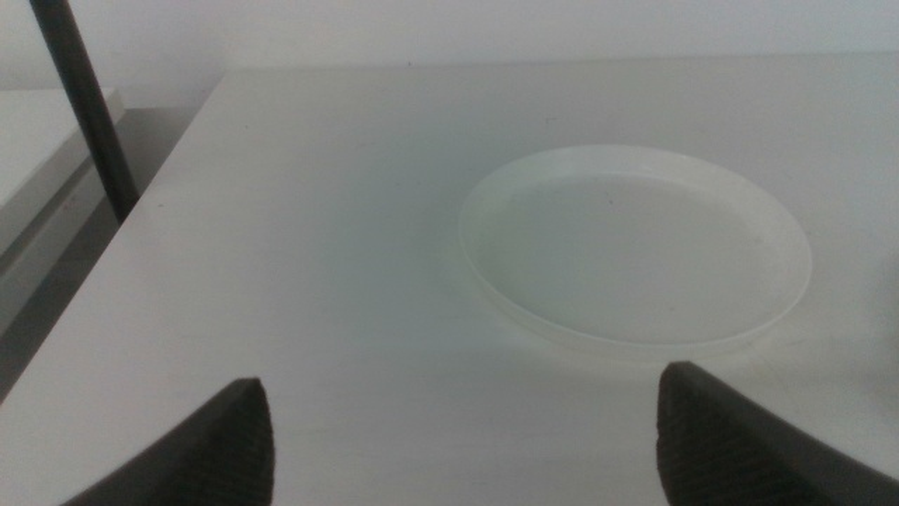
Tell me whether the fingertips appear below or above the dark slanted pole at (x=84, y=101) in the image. Below.
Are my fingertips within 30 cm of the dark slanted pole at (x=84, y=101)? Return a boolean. False
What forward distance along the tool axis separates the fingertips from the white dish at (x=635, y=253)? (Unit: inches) Approximately 9.5 in.
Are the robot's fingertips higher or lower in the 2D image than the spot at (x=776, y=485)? Higher.
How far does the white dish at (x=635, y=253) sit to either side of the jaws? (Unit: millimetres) Right: 104 mm.
